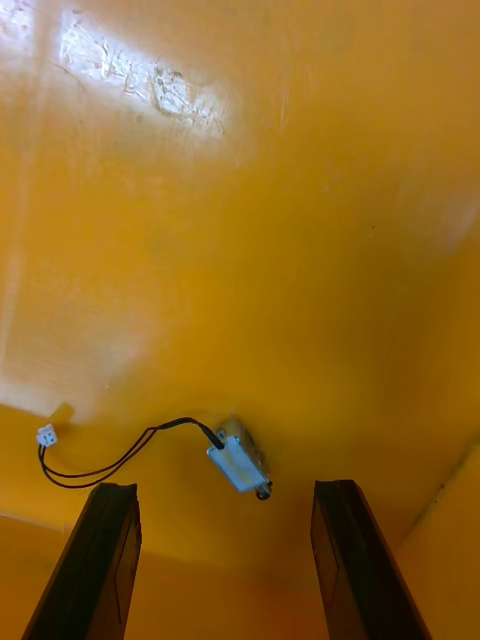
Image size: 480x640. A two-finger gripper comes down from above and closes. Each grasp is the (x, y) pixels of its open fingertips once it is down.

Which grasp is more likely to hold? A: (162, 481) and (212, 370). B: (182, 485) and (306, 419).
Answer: B

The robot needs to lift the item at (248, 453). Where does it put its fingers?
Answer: [[199, 477], [288, 434]]

